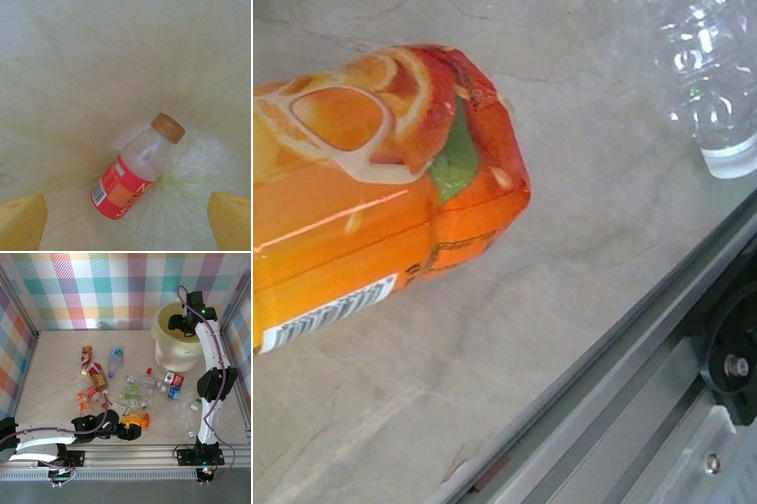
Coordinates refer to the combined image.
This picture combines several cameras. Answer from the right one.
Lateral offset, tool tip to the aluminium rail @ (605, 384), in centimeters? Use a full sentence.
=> Laterally, the aluminium rail @ (605, 384) lies away from the gripper tips by 5 cm to the right.
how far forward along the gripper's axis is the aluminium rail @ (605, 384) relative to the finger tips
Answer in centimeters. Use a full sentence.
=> The axial distance from the jaws to the aluminium rail @ (605, 384) is 13 cm.
